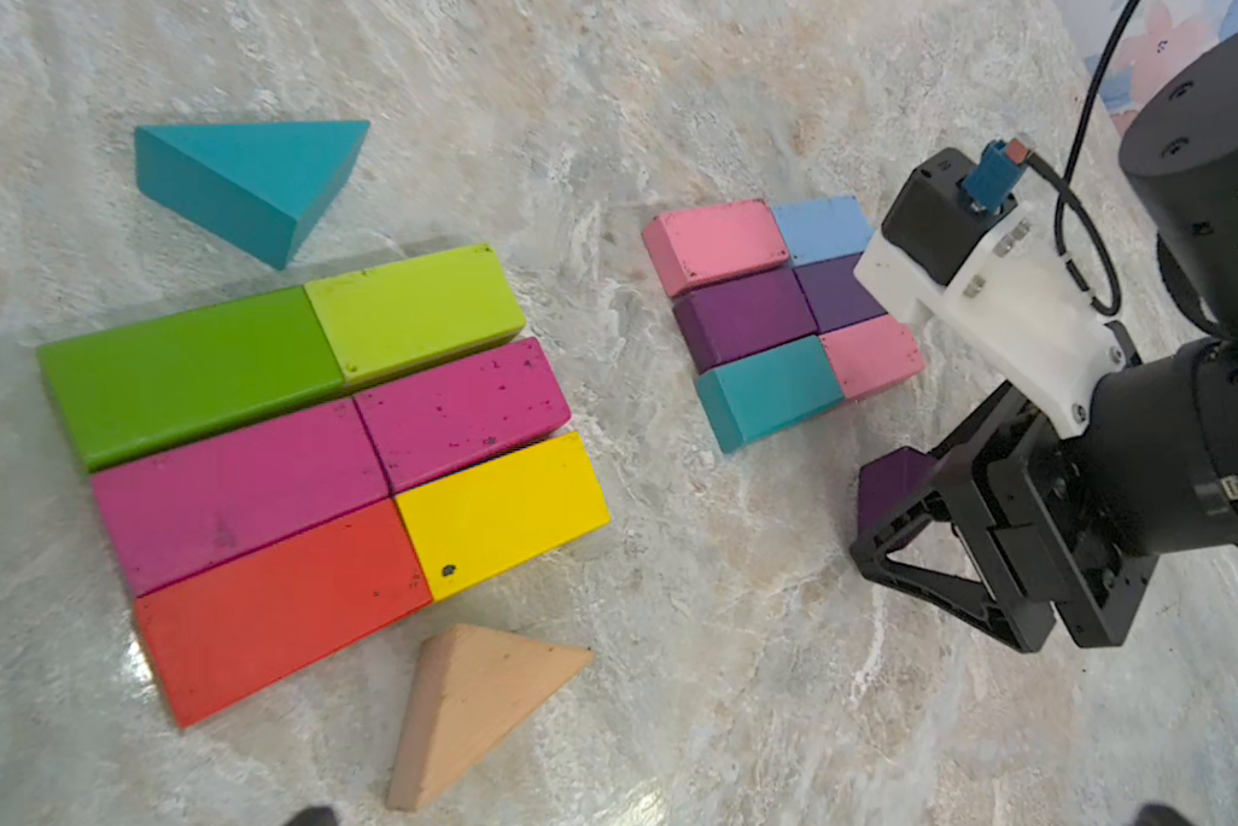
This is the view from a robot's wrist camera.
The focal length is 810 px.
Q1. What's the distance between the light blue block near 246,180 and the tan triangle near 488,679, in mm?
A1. 138 millimeters

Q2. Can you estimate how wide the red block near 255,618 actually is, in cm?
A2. roughly 2.9 centimeters

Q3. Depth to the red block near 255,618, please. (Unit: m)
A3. It's 0.195 meters away.

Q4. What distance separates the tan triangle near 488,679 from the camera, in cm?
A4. 20.8 centimeters.

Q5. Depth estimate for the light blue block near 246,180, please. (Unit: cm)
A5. 21.5 centimeters from the camera.

